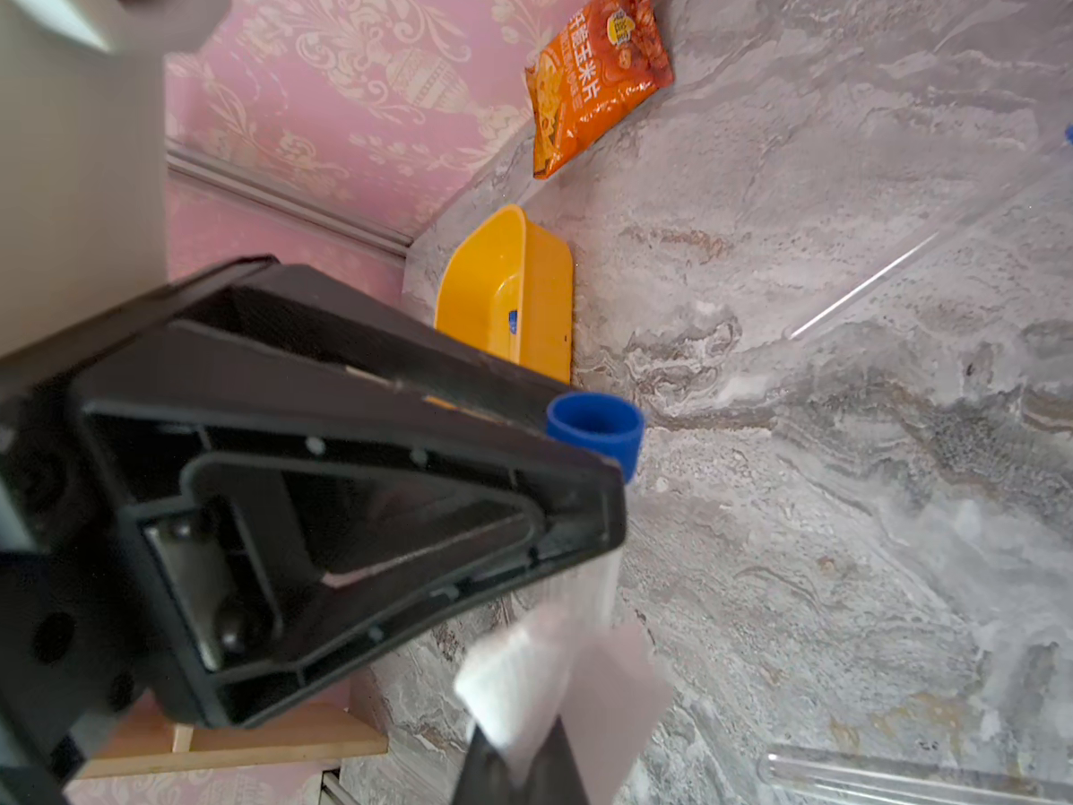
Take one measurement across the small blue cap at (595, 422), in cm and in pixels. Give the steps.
Actual size ≈ 1.7 cm
Edge pixels: (556, 399), (639, 449)
Size in the image = √((639 − 556)² + (449 − 399)²) = 97 px
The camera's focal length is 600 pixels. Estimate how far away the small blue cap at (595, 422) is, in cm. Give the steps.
Distance = focal length × actual size ÷ size in the image = 600 × 1.7 ÷ 97 = 10.5 cm
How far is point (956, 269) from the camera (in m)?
0.284
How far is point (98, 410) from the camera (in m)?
0.083
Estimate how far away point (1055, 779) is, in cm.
22.2
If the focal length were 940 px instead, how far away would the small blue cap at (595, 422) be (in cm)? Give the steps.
Distance = focal length × actual size ÷ size in the image = 940 × 1.7 ÷ 97 = 16.5 cm
